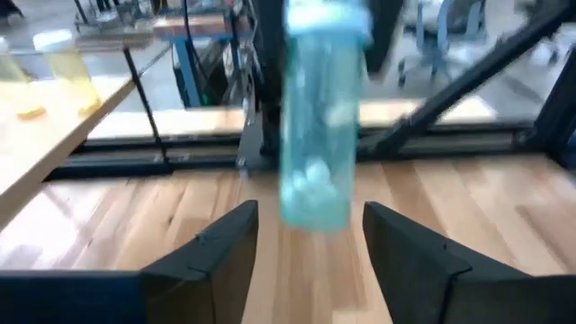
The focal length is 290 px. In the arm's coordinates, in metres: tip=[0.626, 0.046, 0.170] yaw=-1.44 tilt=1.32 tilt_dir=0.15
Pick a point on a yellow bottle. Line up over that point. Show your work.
Yellow bottle: at (19, 99)
Going straight down, the gripper lands: below the picture
Gap right in the picture ≈ -0.251 m
Gap up in the picture ≈ 0.162 m
Picture right, in the arm's axes = (cos(yaw), sin(yaw)) = (cos(-1.44), sin(-1.44)) = (0.130, -0.991)
Picture up, in the arm's axes = (-sin(yaw), cos(yaw)) = (0.991, 0.130)
Move = gap right × picture right + gap up × picture up = -0.251 × (0.130, -0.991) + 0.162 × (0.991, 0.130) = (0.128, 0.270) m
Goal = tip + move = (0.626, 0.046) + (0.128, 0.270) = (0.754, 0.316) m
Distance to move = √(0.128² + 0.270²) = 0.299 m
Lined up to begin with (within 0.02 m)? 0.299 ≥ 0.02, so no
